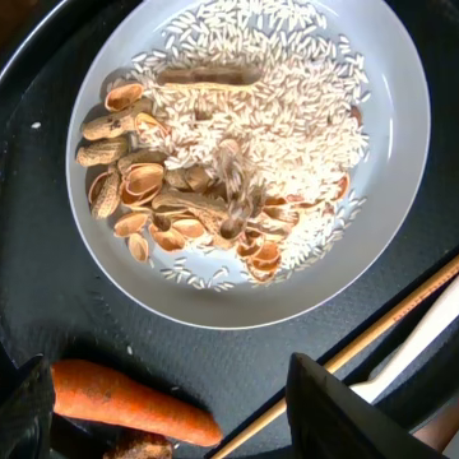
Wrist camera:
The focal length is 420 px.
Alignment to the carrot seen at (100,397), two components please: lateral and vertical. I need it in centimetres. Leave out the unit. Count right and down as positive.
[-4.0, 11.4]
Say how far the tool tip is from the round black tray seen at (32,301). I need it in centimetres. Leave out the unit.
15.8
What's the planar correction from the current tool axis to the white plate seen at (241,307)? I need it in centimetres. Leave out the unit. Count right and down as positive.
[4.1, 7.8]
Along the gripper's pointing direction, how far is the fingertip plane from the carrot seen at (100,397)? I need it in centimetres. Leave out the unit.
9.7
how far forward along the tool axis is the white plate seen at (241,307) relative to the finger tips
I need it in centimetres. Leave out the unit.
13.2
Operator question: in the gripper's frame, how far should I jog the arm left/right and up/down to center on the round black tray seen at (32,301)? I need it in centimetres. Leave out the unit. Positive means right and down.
[-7.8, 6.6]
